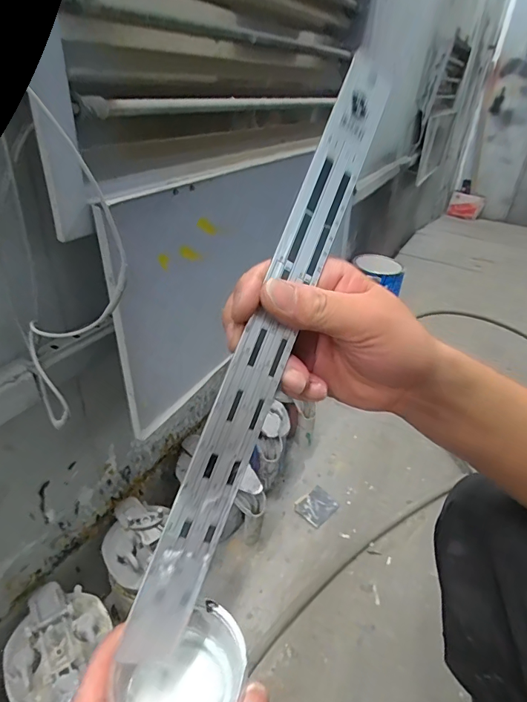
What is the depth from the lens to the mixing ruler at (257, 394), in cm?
22.9
